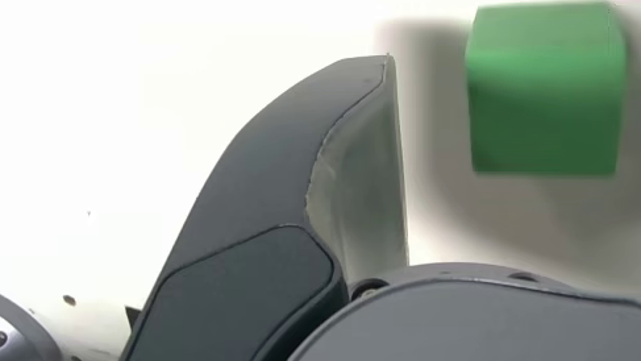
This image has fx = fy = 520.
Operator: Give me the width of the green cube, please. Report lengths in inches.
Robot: I'd estimate 1.5 inches.
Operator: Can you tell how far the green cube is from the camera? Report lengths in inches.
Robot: It's roughly 5.2 inches from the lens.
